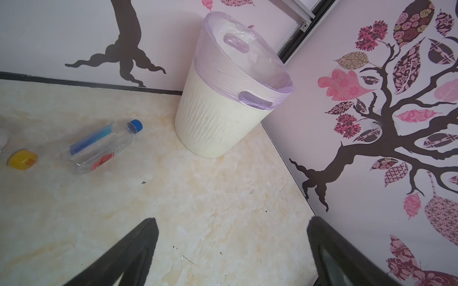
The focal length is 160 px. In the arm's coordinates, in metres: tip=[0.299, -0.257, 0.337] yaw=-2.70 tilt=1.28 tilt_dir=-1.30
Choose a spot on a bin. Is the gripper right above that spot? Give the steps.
Bin: pixel (239, 84)
Where the gripper would land: (143, 277)
Gap right in the picture ≈ 0.044 m
Gap up in the picture ≈ 0.258 m
Picture right, in the arm's axes = (cos(yaw), sin(yaw)) = (cos(-2.70), sin(-2.70)) = (-0.904, -0.427)
Picture up, in the arm's axes = (-sin(yaw), cos(yaw)) = (0.427, -0.904)
Move = gap right · picture right + gap up · picture up = 0.044 · (-0.904, -0.427) + 0.258 · (0.427, -0.904) = (0.070, -0.252) m
Goal = tip + move = (0.299, -0.257) + (0.070, -0.252) = (0.369, -0.509) m
Distance to move = √(0.070² + (-0.252)²) = 0.262 m
Lined up (within 0.02 m)? 0.262 ≥ 0.02, so no
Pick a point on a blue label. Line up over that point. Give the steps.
Blue label: pixel (99, 134)
Where the gripper would land: (143, 277)
Gap right in the picture ≈ -0.180 m
Gap up in the picture ≈ 0.226 m
Picture right, in the arm's axes = (cos(yaw), sin(yaw)) = (cos(-2.70), sin(-2.70)) = (-0.904, -0.427)
Picture up, in the arm's axes = (-sin(yaw), cos(yaw)) = (0.427, -0.904)
Move = gap right · picture right + gap up · picture up = -0.180 · (-0.904, -0.427) + 0.226 · (0.427, -0.904) = (0.259, -0.127) m
Goal = tip + move = (0.299, -0.257) + (0.259, -0.127) = (0.558, -0.384) m
Distance to move = √(0.259² + (-0.127)²) = 0.288 m
Lined up already (within 0.02 m)? 0.288 ≥ 0.02, so no
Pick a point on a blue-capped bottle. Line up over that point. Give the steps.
Blue-capped bottle: pixel (89, 152)
Where the gripper would land: (143, 277)
Gap right in the picture ≈ -0.184 m
Gap up in the picture ≈ 0.195 m
Picture right, in the arm's axes = (cos(yaw), sin(yaw)) = (cos(-2.70), sin(-2.70)) = (-0.904, -0.427)
Picture up, in the arm's axes = (-sin(yaw), cos(yaw)) = (0.427, -0.904)
Move = gap right · picture right + gap up · picture up = -0.184 · (-0.904, -0.427) + 0.195 · (0.427, -0.904) = (0.250, -0.098) m
Goal = tip + move = (0.299, -0.257) + (0.250, -0.098) = (0.549, -0.355) m
Distance to move = √(0.250² + (-0.098)²) = 0.269 m
Lined up already (within 0.02 m)? 0.269 ≥ 0.02, so no
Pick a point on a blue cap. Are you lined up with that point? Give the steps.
Blue cap: pixel (136, 123)
Where the gripper would land: (143, 277)
Gap right in the picture ≈ -0.125 m
Gap up in the picture ≈ 0.281 m
Picture right, in the arm's axes = (cos(yaw), sin(yaw)) = (cos(-2.70), sin(-2.70)) = (-0.904, -0.427)
Picture up, in the arm's axes = (-sin(yaw), cos(yaw)) = (0.427, -0.904)
Move = gap right · picture right + gap up · picture up = -0.125 · (-0.904, -0.427) + 0.281 · (0.427, -0.904) = (0.233, -0.201) m
Goal = tip + move = (0.299, -0.257) + (0.233, -0.201) = (0.532, -0.458) m
Distance to move = √(0.233² + (-0.201)²) = 0.308 m
Lined up (within 0.02 m)? 0.308 ≥ 0.02, so no
